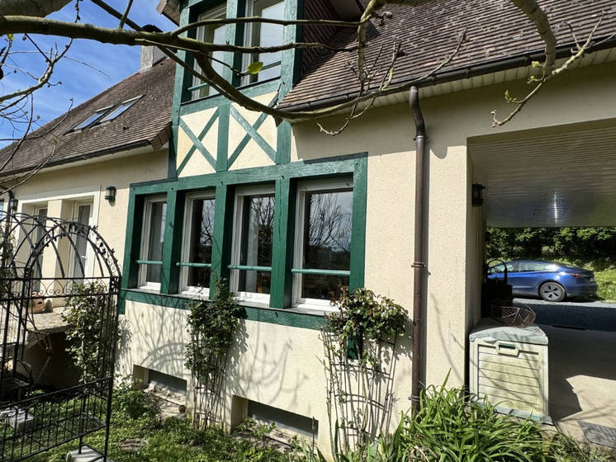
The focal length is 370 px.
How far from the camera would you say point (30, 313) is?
251 inches

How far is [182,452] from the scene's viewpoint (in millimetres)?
4461

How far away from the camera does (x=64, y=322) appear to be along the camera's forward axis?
253 inches

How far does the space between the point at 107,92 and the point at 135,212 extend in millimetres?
7614

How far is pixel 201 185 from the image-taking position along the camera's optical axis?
577cm

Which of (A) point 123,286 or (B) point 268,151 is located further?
(A) point 123,286

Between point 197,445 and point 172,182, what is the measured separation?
3993 millimetres

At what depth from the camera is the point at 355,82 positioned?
4.60 meters

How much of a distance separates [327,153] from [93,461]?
4643 mm

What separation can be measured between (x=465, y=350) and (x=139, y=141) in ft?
18.2

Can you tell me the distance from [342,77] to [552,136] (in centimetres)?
242

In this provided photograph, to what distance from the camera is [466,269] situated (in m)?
3.96

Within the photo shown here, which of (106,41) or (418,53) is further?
(418,53)

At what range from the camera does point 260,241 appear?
18.0ft

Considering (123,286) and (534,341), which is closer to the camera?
(534,341)

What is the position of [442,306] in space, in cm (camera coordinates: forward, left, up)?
(400, -137, -79)

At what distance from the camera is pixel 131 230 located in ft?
21.1

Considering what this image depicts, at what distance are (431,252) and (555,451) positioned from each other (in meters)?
2.02

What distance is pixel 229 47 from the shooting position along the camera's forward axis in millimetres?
1795

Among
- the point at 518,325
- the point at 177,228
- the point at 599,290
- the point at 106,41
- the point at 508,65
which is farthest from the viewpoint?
the point at 599,290

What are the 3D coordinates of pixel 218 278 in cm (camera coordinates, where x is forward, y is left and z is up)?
(533, 135, -70)

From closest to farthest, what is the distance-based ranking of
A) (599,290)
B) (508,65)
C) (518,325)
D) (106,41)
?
(106,41) → (508,65) → (518,325) → (599,290)

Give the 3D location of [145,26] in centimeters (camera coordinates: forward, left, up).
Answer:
(185, 84, 105)
